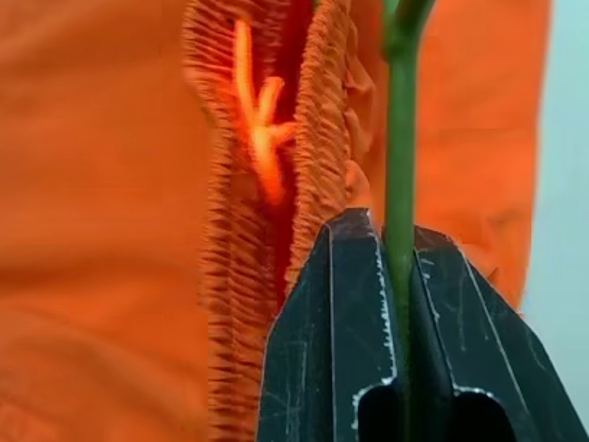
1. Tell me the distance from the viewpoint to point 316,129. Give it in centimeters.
12.6 centimeters.
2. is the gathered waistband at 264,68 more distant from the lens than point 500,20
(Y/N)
N.
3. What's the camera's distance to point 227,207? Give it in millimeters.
140 millimeters.
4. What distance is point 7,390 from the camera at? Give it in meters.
0.215 meters.
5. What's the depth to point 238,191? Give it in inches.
5.5 inches.
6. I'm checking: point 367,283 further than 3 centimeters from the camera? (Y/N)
Y.
